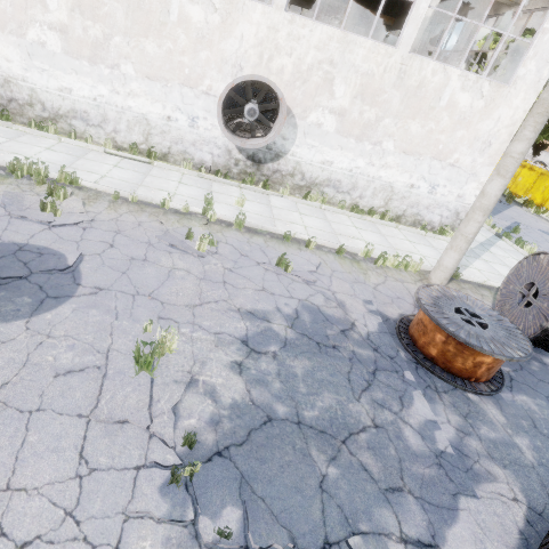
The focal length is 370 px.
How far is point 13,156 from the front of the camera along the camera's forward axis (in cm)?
890

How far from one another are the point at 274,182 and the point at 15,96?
29.5ft

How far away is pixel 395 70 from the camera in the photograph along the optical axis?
37.7ft

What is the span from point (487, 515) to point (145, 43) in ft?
42.7

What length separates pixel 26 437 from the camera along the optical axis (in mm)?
3712

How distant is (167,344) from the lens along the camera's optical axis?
206 inches

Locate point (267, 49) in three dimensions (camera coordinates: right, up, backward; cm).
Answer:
(-24, 697, -1075)

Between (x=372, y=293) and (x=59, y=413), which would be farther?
(x=372, y=293)

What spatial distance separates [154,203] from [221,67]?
5169 mm

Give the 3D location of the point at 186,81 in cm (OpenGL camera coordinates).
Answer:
(-283, 618, -1097)

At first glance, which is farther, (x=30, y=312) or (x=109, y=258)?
(x=109, y=258)

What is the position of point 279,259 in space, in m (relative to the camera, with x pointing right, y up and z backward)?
(0.07, 0.37, -8.34)

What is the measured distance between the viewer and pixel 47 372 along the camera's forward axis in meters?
4.36

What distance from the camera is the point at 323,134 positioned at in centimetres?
1233

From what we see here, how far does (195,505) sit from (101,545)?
0.90 m

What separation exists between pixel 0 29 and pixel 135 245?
886 cm

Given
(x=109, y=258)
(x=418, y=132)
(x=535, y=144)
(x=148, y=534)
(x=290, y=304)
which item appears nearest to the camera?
(x=148, y=534)

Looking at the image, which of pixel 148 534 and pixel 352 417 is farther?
pixel 352 417

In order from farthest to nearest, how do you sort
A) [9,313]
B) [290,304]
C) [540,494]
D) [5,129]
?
[5,129], [290,304], [540,494], [9,313]

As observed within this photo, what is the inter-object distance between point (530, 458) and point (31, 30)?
50.3 feet

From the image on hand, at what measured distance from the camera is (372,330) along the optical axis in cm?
752

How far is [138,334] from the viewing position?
531 centimetres

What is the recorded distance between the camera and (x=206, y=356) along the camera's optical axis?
17.9 feet
